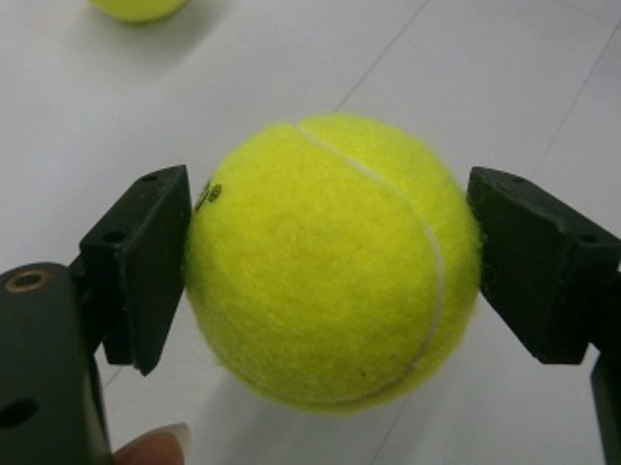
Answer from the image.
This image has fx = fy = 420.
How far from the camera would you say the point at 379,105 is? Reply in plain English.
The range from the camera to the point at 379,105 is 20.3cm.
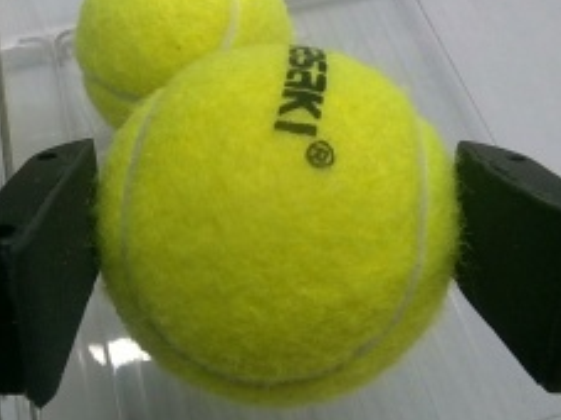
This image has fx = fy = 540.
How far from the camera would you say the point at 371,319 is? Reply in plain English.
The range from the camera to the point at 371,319 is 9.0cm.
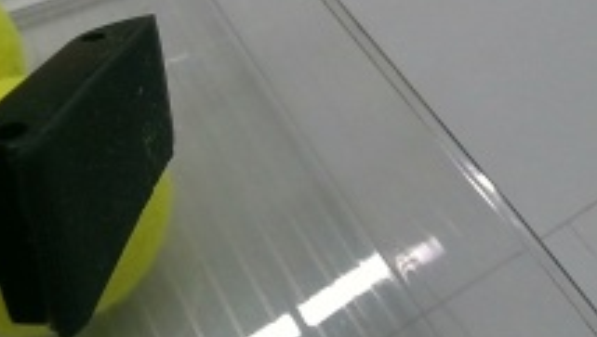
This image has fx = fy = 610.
How far from the camera would you say the point at 350,168 is? Reply in plain English.
The range from the camera to the point at 350,168 is 21.5cm.
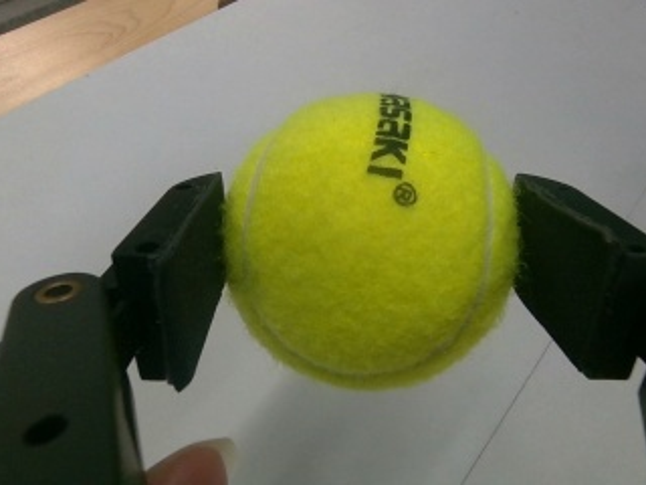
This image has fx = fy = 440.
How far from the camera would you say the point at 91,209 is? Reply in plain English.
The range from the camera to the point at 91,209 is 22.4cm.
